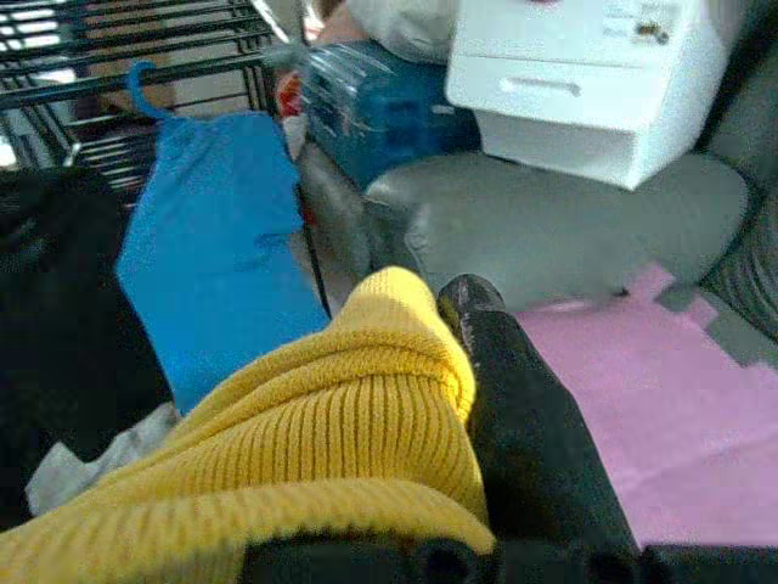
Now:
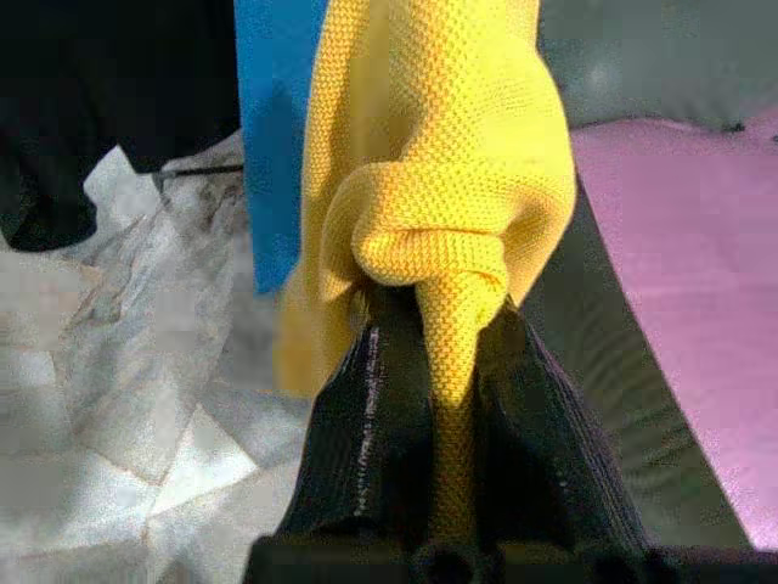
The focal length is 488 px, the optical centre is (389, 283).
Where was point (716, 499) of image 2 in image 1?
out of view
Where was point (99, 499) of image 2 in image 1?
out of view
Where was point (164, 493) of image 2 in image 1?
out of view
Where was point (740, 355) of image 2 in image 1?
hidden
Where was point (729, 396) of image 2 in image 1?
out of view
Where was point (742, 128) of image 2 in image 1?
[626, 292]
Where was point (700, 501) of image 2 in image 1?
out of view
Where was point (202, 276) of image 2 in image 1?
hidden
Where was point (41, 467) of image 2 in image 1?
out of view
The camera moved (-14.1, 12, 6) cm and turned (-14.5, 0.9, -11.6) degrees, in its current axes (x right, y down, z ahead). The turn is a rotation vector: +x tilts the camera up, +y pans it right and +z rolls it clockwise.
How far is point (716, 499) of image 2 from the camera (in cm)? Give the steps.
Match in image 1: out of view, so can't triangulate
Depth ≈ 42.1 cm
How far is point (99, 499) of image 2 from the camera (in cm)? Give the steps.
Match in image 1: out of view, so can't triangulate
Depth ≈ 74.0 cm
